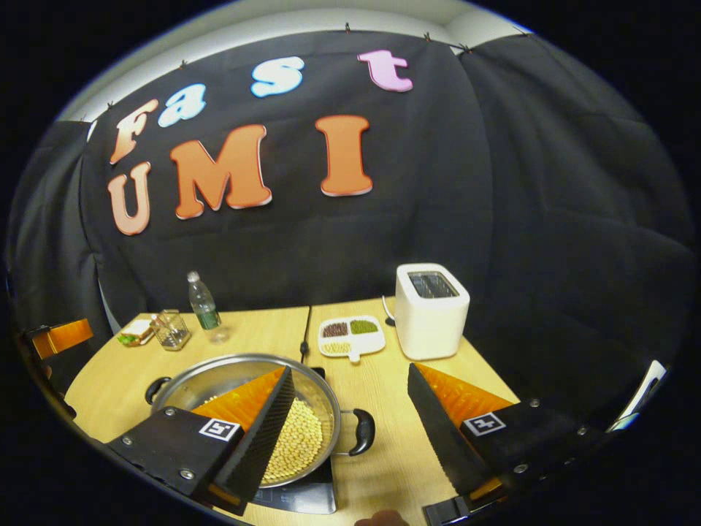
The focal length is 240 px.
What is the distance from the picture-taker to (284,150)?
667mm

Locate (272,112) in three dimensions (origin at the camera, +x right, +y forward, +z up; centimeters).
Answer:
(-26.3, 61.3, 59.0)

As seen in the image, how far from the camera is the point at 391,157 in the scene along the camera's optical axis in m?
0.717

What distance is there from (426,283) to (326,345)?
0.959ft

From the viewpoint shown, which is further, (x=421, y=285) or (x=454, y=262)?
(x=454, y=262)

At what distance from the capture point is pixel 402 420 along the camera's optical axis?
0.307 m

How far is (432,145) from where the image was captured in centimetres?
70.7

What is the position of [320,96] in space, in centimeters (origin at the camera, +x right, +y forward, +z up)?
(-9.9, 61.3, 66.7)

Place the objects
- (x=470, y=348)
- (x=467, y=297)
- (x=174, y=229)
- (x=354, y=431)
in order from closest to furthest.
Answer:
(x=354, y=431)
(x=467, y=297)
(x=470, y=348)
(x=174, y=229)

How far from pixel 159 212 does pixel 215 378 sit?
73.1 centimetres

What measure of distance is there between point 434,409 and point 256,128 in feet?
2.898

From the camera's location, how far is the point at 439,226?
2.646ft

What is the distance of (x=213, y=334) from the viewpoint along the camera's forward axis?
0.547 m

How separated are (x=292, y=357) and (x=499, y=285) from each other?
82.4cm

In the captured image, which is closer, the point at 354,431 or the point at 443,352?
the point at 354,431

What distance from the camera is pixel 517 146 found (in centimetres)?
59.4

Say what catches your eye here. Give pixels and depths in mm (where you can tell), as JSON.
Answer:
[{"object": "black induction cooktop", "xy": [304, 498]}, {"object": "glass holder", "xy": [171, 330]}, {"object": "sandwich plate", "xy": [134, 332]}, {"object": "black cable", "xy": [306, 329]}, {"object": "white toaster", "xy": [431, 310], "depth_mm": 403}, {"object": "steel pot", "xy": [193, 386], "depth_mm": 290}]

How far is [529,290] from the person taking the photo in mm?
674
